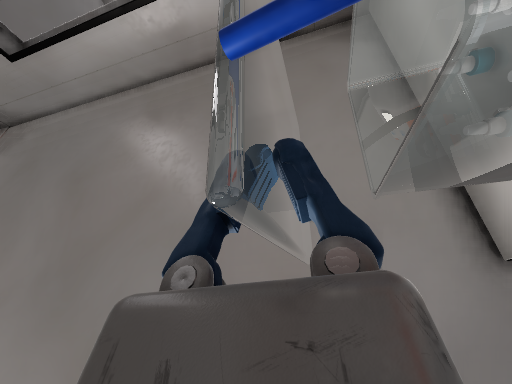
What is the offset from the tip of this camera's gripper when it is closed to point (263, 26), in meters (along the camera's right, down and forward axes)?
(-0.003, -0.035, -0.053)

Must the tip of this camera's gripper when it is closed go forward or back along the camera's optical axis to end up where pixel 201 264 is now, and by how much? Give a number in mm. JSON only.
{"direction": "back", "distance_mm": 46}

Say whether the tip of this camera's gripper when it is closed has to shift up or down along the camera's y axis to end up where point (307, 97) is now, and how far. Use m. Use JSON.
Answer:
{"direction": "up", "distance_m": 0.233}

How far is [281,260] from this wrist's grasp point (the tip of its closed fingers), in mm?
310

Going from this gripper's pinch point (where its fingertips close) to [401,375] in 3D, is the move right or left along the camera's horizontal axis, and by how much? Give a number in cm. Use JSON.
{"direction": "right", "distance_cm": 1.7}

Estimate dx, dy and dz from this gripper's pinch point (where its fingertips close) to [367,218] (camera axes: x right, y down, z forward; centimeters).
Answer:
(18.9, 6.3, 26.6)

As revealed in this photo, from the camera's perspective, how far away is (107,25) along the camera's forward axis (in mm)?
749

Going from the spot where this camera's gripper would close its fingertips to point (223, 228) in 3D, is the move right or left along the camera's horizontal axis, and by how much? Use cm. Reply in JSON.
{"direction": "left", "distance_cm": 1.9}

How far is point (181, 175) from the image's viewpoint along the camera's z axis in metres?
0.584

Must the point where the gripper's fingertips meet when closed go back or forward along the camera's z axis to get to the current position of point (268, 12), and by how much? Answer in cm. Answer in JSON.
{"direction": "back", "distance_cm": 5.5}

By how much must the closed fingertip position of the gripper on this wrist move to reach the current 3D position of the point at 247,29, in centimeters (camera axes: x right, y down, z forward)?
(-0.8, -3.5, -5.2)

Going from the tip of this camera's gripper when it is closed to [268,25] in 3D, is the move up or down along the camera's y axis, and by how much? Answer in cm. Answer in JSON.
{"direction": "up", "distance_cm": 3.5}

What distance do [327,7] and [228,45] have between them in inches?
1.24

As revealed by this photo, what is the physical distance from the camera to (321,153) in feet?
1.595

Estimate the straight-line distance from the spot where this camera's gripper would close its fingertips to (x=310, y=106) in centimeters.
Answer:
50.9

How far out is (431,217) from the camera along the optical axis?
14.15 inches

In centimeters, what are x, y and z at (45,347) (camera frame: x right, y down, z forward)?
(-42.5, 31.4, 44.9)

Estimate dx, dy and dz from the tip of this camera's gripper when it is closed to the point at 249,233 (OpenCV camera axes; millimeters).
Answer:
(-18, 99, 320)
